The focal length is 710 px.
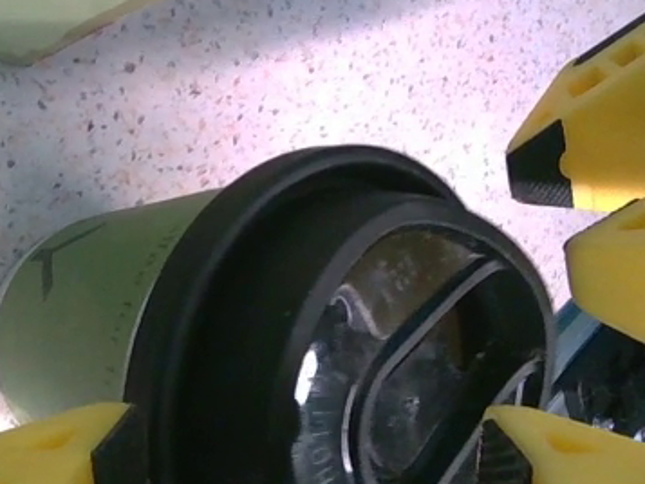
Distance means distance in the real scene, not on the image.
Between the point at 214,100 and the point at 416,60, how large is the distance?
11.2 cm

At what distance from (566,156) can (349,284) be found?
90 mm

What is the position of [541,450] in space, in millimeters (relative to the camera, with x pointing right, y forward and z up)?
(23, 78, -22)

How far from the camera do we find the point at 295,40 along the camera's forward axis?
258mm

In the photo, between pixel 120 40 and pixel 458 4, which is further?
pixel 458 4

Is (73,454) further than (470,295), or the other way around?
(470,295)

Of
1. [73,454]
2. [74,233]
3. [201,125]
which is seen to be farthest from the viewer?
[201,125]

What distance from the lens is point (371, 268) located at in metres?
0.111

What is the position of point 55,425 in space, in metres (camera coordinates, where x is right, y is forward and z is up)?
(-0.031, 0.083, -0.021)

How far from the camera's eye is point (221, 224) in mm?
105

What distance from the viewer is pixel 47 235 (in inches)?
7.67

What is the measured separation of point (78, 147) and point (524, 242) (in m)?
0.245

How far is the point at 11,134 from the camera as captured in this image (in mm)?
188

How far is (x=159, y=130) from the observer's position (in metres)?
0.220

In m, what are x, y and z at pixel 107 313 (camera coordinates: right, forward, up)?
(-0.040, 0.132, -0.013)

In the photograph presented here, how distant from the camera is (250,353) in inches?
3.83

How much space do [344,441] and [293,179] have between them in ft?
0.133

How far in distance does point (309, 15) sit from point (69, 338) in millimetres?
168

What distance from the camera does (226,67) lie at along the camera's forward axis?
0.237 metres

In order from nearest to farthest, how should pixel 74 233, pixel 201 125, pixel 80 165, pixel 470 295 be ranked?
pixel 470 295 < pixel 74 233 < pixel 80 165 < pixel 201 125

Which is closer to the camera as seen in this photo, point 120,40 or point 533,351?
point 533,351

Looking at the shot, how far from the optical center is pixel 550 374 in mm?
137

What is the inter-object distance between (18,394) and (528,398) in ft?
0.382
